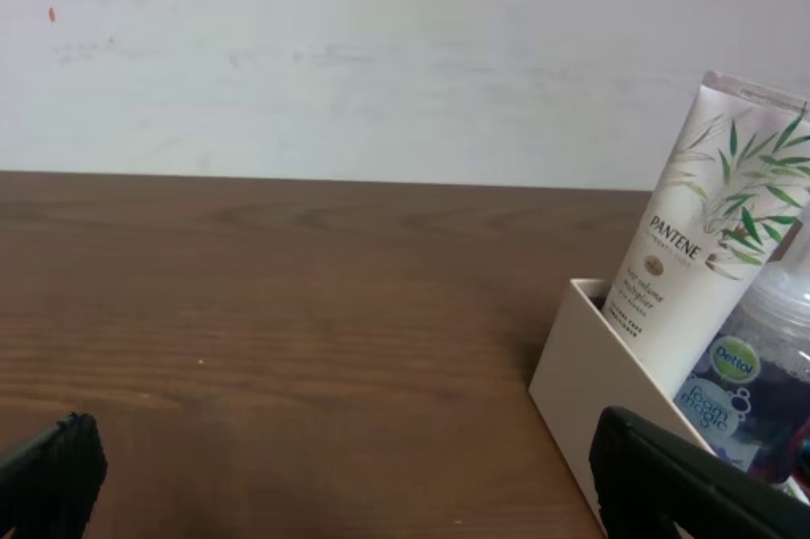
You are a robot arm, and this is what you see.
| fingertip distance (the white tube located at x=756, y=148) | 22.4 cm |
